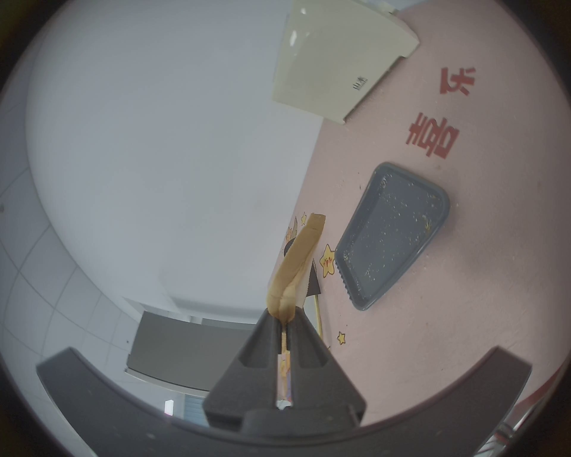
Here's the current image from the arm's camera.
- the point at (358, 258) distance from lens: 8 inches
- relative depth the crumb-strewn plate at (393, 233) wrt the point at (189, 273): -28 inches
